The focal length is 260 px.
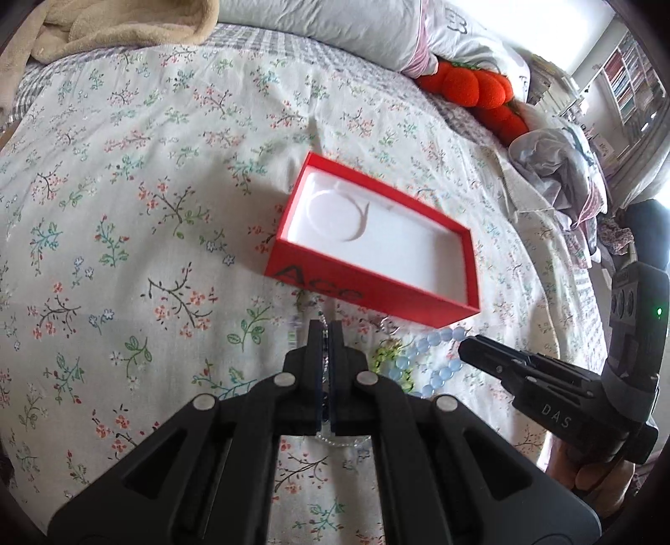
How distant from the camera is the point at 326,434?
16.3 centimetres

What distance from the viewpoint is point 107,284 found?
0.471 feet

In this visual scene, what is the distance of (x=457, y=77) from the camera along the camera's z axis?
54.6 cm

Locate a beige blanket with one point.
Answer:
(104,25)

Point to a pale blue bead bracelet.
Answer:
[440,372]

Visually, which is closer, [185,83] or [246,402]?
[246,402]

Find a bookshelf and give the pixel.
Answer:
[628, 79]

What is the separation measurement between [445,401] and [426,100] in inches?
26.56

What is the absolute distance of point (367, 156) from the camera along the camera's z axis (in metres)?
0.331

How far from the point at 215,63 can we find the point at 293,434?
43.5 cm

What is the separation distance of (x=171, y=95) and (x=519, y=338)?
61.7cm

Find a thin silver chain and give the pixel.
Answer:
(342, 442)

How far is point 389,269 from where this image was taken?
0.199 metres

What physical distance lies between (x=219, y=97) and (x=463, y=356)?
0.416 m

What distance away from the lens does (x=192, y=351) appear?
15.6cm

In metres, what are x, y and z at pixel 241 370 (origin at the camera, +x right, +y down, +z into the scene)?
(-0.058, 0.074, 0.165)

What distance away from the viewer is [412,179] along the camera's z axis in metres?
0.341

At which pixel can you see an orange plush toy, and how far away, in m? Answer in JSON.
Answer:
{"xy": [478, 90], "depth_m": 0.541}

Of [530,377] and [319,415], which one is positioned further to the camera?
[530,377]

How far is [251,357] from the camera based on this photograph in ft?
0.562

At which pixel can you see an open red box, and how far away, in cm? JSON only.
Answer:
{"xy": [369, 293], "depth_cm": 19.1}

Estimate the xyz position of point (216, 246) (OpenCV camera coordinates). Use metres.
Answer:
(-0.086, -0.015, 0.195)

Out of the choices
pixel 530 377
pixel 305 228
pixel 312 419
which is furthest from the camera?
pixel 305 228
